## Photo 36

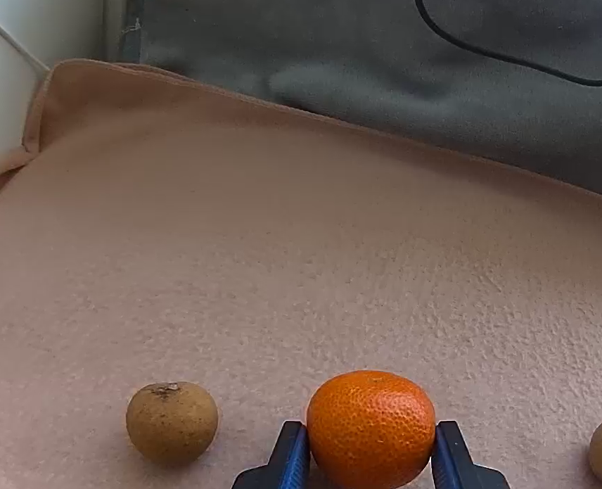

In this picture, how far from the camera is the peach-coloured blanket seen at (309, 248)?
197 millimetres.
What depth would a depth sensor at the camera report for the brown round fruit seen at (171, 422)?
106 millimetres.
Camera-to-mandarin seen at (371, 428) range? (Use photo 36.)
98 millimetres.
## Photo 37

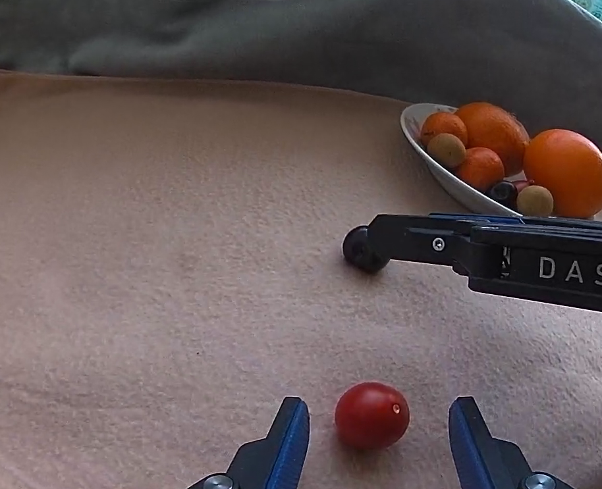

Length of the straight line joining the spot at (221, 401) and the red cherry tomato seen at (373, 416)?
55 millimetres.
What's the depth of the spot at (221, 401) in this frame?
138 millimetres.
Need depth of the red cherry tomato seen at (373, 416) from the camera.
121 millimetres.
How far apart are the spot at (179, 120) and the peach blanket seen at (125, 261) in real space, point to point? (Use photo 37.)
146 millimetres.
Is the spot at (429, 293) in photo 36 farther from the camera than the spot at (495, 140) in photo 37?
Nope.
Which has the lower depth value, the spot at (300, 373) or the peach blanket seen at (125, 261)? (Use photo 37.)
The spot at (300, 373).
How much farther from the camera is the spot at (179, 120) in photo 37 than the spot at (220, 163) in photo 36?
46 millimetres.
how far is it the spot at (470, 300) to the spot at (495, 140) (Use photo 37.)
150 millimetres.
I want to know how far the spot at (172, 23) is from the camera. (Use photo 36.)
266 millimetres.
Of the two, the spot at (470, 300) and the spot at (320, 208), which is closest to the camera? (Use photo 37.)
The spot at (470, 300).
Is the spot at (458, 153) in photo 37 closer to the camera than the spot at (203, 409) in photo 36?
Nope.
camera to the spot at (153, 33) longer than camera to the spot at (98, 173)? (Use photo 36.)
Yep.
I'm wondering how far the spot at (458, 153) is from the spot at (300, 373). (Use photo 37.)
190 millimetres.
